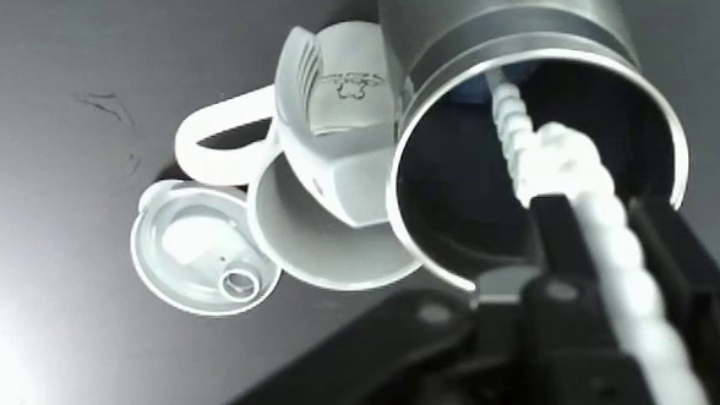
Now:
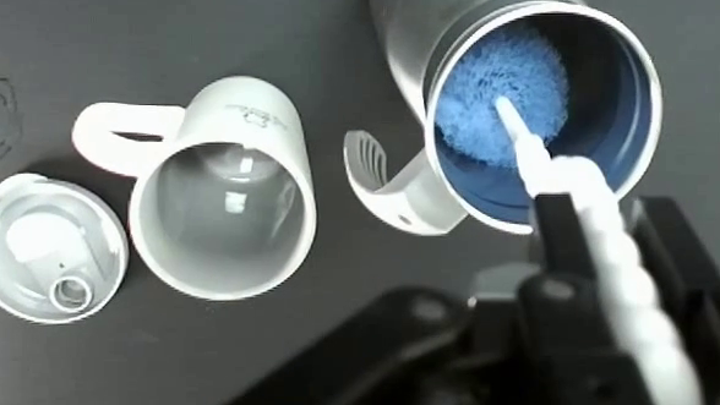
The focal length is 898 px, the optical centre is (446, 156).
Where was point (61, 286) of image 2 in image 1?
[229, 279]
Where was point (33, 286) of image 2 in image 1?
[203, 282]
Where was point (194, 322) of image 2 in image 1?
hidden
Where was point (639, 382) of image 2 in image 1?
on the gripper
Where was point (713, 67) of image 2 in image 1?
out of view
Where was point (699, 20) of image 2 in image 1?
out of view
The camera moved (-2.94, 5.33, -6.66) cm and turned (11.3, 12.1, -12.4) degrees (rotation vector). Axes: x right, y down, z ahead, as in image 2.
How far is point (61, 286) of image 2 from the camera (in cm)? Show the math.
In image 1: (229, 279)
Lens distortion: small
Without the rotation = (229, 279) rotated by (-11.3, -12.1, 12.4) degrees = (-46, 405)
Shift in y = 405 - 286 = 119 px
Pixels from centre = 405 - 156 = 249 px
Depth = (focal length * move down - pixels from centre * move ahead) / shift = (898 * 5.33 - 249 * (-6.66)) / 119 = (4786.34 - (-1658.34)) / 119 = 6444.68 / 119 = 54.2 cm
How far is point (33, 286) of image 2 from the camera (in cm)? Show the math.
In image 1: (203, 282)
Lens distortion: small
Without the rotation = (203, 282) rotated by (-11.3, -12.1, 12.4) degrees = (-78, 403)
Shift in y = 403 - 286 = 117 px
Pixels from centre = 403 - 156 = 247 px
Depth = (focal length * move down - pixels from centre * move ahead) / shift = (898 * 5.33 - 247 * (-6.66)) / 117 = (4786.34 - (-1645.02)) / 117 = 6431.36 / 117 = 55.0 cm
